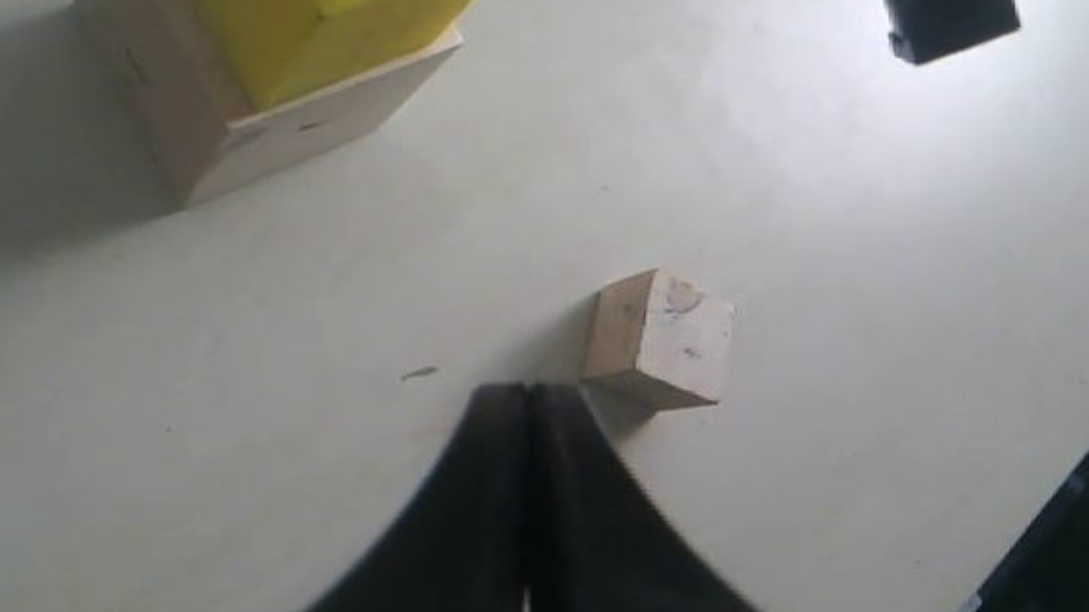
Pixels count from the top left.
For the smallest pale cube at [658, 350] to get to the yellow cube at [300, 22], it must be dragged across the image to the left.
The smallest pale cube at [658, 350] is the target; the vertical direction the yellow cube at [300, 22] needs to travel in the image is down.
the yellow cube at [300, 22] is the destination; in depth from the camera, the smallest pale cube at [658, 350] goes closer
